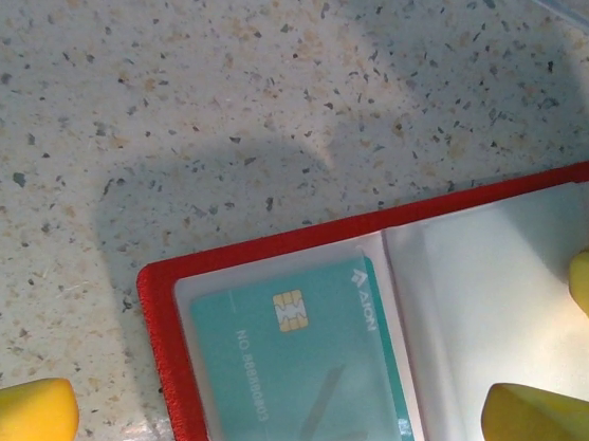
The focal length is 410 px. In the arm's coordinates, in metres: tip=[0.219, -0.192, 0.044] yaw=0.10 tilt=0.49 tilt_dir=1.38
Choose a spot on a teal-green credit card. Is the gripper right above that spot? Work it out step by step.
Teal-green credit card: at (295, 346)
Going straight down, the gripper lands at: (265, 372)
Gap right in the image: about 0.009 m
Gap up in the image: about 0.007 m
Image right, in the arm's axes = (cos(yaw), sin(yaw)) = (cos(0.10), sin(0.10)) = (0.995, 0.100)
Image up, in the arm's axes = (-sin(yaw), cos(yaw)) = (-0.100, 0.995)
Move = gap right * image right + gap up * image up = 0.009 * (0.995, 0.100) + 0.007 * (-0.100, 0.995) = (0.008, 0.008) m
Goal = tip + move = (0.219, -0.192) + (0.008, 0.008) = (0.227, -0.184) m
Distance to move = sqrt(0.008^2 + 0.008^2) = 0.011 m
Lined up (within 0.02 m)? 0.011 < 0.02, so yes
